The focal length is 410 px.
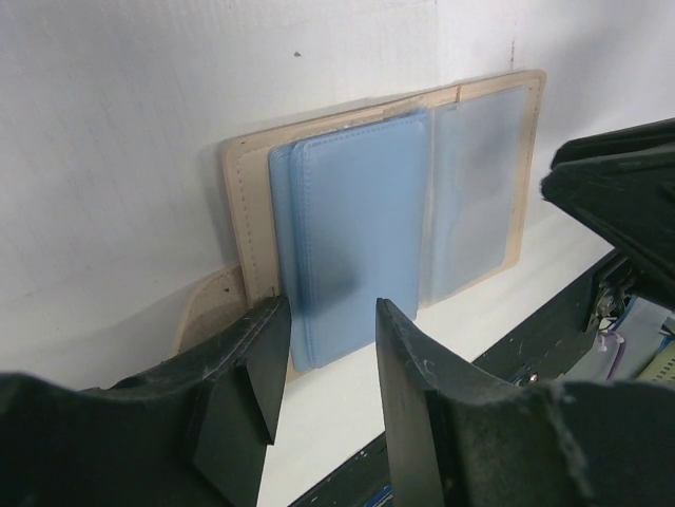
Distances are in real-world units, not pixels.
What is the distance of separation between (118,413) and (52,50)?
83 millimetres

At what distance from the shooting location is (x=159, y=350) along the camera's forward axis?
130mm

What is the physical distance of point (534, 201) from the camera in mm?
241

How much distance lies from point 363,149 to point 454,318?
137mm

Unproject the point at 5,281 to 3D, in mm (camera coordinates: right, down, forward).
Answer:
(-81, 6, 98)

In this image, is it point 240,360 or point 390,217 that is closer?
point 240,360

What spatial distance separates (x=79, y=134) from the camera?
0.312 ft

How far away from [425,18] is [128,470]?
15.3 centimetres

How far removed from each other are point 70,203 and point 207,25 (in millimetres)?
55

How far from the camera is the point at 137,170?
0.347ft

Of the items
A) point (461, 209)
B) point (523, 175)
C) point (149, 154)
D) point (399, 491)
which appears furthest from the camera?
point (523, 175)

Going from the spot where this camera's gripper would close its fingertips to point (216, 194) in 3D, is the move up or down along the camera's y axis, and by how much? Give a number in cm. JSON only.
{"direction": "up", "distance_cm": 3.5}

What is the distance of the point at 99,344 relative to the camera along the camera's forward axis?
118 mm

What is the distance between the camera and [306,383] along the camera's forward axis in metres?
0.184

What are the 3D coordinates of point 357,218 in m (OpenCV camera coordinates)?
(0.005, -0.014, 0.148)

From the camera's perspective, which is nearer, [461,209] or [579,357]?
[461,209]

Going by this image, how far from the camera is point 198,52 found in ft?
0.339

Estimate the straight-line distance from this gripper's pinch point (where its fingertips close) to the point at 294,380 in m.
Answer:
0.048

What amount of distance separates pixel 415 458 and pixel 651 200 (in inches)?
5.02

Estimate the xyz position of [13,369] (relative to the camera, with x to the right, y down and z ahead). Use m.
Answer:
(-0.086, 0.029, 0.107)

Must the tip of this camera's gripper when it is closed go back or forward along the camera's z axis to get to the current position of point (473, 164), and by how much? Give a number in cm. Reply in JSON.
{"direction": "forward", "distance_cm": 3.7}

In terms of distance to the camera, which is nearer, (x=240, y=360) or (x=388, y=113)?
(x=240, y=360)

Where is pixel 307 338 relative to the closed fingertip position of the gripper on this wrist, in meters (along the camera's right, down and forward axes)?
(-0.009, 0.015, 0.012)

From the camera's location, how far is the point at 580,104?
229 millimetres

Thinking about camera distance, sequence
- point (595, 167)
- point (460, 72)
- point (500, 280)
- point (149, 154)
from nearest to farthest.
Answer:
point (149, 154)
point (595, 167)
point (460, 72)
point (500, 280)

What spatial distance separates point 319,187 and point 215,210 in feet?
0.109

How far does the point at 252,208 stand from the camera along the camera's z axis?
127mm
